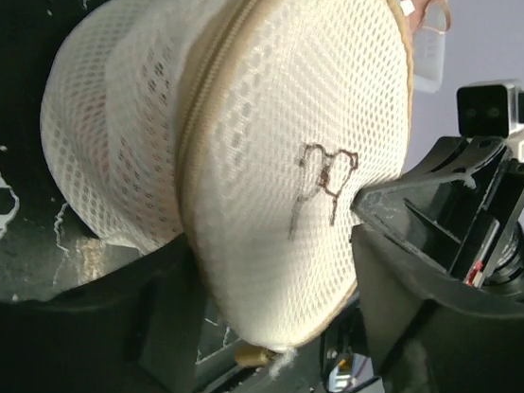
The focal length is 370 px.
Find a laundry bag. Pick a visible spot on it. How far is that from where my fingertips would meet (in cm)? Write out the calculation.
Where the fingertips would meet: at (284, 230), depth ≈ 14.9 cm
Laundry bag: at (191, 103), depth ≈ 9.3 cm
Forward = object depth - fingertip depth = 9.3 - 14.9 = -5.6 cm
Right of the fingertips ≈ -2.3 cm
Down from the fingertips ≈ -3.9 cm
Straight-line distance = √(forward² + right² + down²) = √((-5.6)² + (-2.3)² + (-3.9)²) = 7.2 cm
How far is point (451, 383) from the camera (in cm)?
6.5
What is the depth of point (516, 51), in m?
0.70
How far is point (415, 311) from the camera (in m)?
0.08
